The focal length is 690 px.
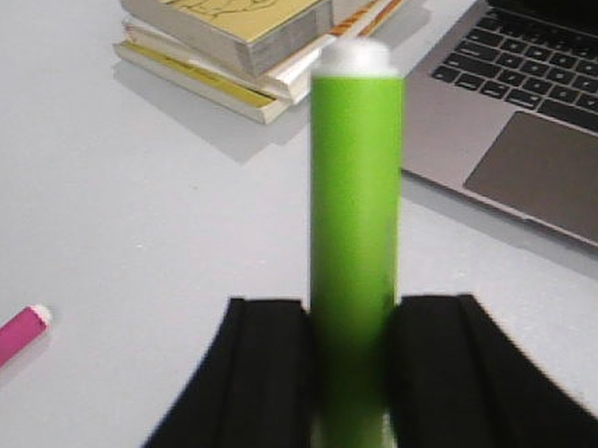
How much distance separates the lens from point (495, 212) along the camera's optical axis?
40.8 cm

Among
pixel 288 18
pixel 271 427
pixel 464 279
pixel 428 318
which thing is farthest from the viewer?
pixel 288 18

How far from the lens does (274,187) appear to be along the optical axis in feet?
1.440

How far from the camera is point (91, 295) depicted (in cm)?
39.8

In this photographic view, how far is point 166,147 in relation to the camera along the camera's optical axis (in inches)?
18.61

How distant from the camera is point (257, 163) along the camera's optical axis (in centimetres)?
45.5

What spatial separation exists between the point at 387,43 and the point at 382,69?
45.4cm

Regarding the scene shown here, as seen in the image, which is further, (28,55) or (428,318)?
(28,55)

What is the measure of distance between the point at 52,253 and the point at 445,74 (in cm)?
28.6

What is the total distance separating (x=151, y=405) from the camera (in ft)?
1.150

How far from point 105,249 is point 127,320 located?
0.055 metres

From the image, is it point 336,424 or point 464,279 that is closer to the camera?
point 336,424

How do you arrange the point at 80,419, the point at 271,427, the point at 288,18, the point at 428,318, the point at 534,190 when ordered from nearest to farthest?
the point at 271,427 → the point at 428,318 → the point at 80,419 → the point at 534,190 → the point at 288,18

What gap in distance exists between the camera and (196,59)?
1.627 ft

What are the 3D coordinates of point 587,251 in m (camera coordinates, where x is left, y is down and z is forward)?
(-0.163, 0.016, 0.384)

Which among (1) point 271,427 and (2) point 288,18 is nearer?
(1) point 271,427

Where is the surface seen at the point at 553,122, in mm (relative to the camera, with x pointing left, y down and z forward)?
(-168, -67, 442)

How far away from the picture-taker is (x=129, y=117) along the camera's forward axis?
19.54 inches

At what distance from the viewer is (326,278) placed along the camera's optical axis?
0.106 metres

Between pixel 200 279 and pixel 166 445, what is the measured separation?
31.8cm

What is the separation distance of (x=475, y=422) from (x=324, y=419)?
34 mm

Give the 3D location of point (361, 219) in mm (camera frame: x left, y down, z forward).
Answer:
(-9, -1, 102)

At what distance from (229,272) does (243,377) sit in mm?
306
